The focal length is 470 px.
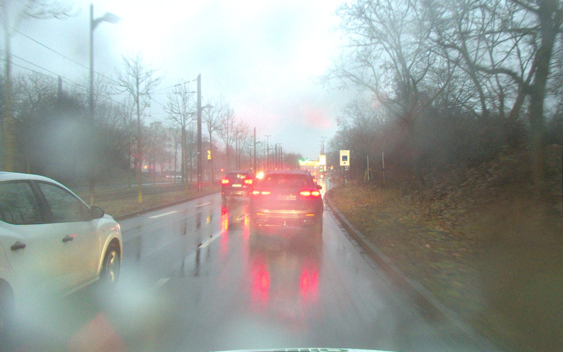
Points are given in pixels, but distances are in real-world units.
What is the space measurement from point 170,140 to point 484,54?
207ft

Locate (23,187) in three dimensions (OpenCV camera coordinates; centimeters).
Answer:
(-244, 13, 440)

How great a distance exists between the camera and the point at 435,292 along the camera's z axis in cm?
580

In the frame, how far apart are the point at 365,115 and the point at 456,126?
102ft

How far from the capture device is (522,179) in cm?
1162

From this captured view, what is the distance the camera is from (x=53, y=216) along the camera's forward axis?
15.2 feet

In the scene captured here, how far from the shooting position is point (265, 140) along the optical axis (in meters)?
11.0

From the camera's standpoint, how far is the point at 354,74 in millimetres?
22265

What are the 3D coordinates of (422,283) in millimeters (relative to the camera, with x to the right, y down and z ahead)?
(1757, 1351, 6084)

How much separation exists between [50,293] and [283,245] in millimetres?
6808

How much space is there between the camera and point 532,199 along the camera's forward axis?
433 inches

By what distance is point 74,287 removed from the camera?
499cm

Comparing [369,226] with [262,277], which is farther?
[369,226]

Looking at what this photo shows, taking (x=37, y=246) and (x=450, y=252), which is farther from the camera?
(x=450, y=252)

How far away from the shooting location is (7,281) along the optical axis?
3.77 meters

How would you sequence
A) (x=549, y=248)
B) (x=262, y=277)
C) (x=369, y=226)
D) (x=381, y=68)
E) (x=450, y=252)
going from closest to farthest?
(x=549, y=248), (x=450, y=252), (x=262, y=277), (x=369, y=226), (x=381, y=68)

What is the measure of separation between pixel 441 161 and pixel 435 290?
67.7 ft

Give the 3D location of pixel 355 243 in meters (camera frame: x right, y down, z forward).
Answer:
(1.56, 1.50, 10.69)

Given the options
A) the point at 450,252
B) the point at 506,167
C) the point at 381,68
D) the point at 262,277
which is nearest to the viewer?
the point at 450,252

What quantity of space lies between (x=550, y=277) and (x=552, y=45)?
6547mm

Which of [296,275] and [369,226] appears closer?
[296,275]

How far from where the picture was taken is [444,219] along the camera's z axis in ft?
40.5

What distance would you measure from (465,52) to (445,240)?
413 centimetres
